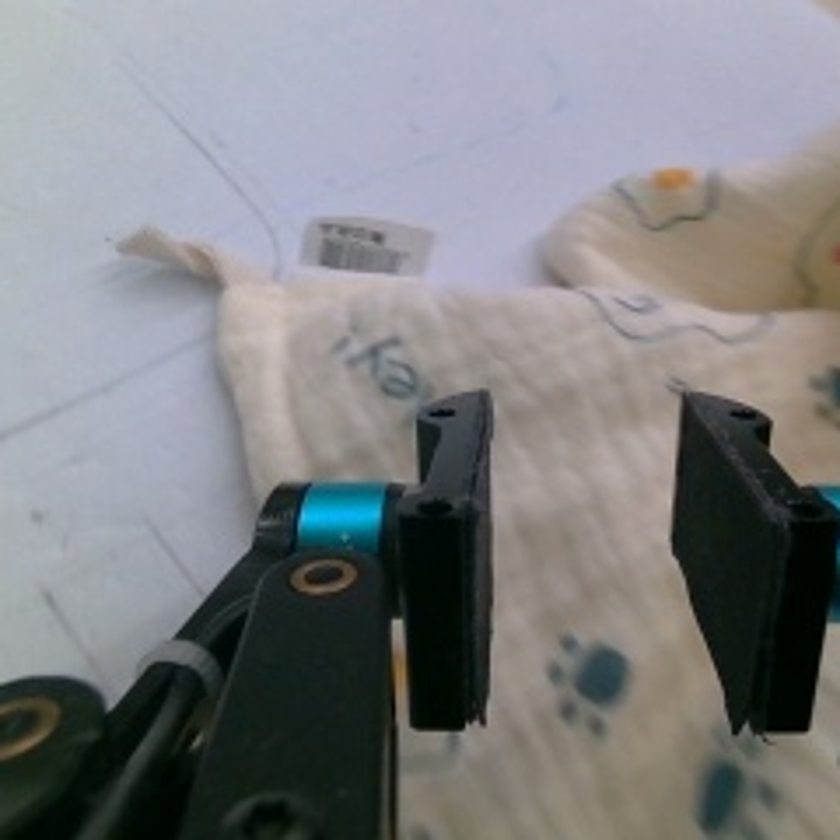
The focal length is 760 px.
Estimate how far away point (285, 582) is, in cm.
6.9
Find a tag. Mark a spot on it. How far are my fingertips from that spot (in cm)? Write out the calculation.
Where the fingertips would meet: at (576, 470), depth: about 11.4 cm
Tag: at (369, 246), depth: about 19.4 cm
Forward = object depth - fingertip depth = 19.4 - 11.4 = 8.0 cm
Right of the fingertips: about -4.6 cm
Down from the fingertips: about -5.2 cm
Distance = sqrt(forward^2 + right^2 + down^2) = sqrt(8.0^2 + (-4.6)^2 + (-5.2)^2) = 10.6 cm
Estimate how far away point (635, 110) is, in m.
0.27
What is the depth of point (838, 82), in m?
0.34
